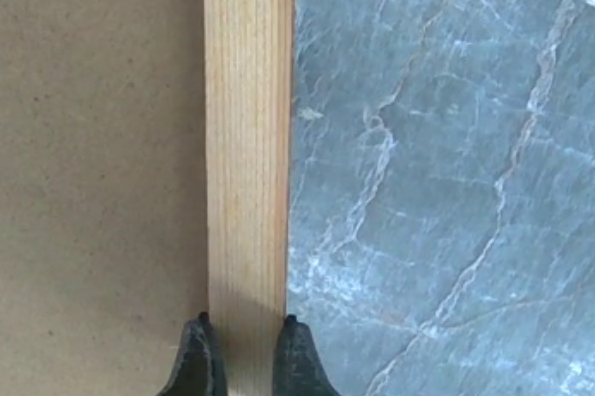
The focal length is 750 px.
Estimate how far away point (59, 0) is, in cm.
14.4
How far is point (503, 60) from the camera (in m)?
0.196
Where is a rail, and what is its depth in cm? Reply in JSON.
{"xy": [247, 86], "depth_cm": 11.9}
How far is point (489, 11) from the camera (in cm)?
19.0
